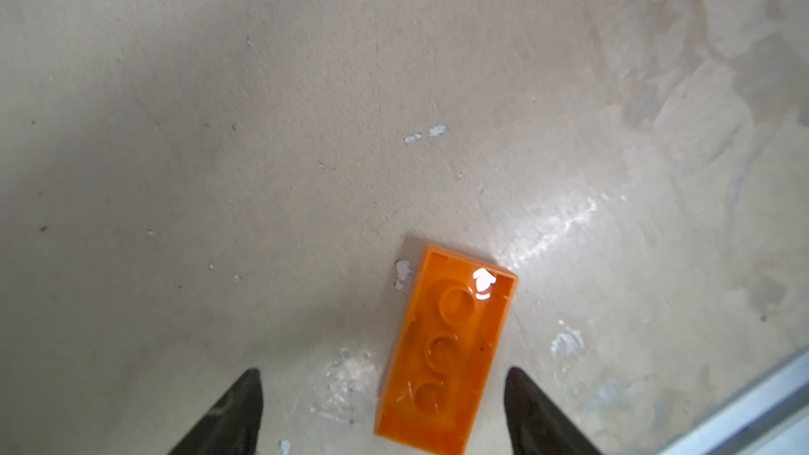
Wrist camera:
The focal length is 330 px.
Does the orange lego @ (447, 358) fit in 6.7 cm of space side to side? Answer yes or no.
yes
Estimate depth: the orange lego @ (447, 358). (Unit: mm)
Maybe 112 mm.
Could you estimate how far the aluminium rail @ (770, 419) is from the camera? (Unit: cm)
I'd estimate 12.3 cm.
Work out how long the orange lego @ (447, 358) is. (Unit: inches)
2.5 in or so.
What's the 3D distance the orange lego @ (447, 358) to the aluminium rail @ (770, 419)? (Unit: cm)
12.6 cm
